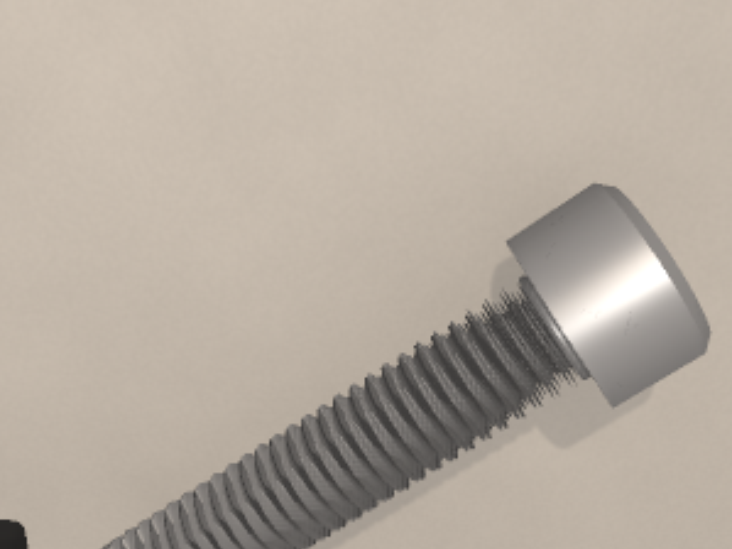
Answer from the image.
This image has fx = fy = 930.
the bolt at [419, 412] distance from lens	11.5 cm
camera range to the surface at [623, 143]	12.4 cm
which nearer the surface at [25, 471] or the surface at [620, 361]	the surface at [620, 361]
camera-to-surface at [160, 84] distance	11.7 cm
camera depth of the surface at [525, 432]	13.7 cm
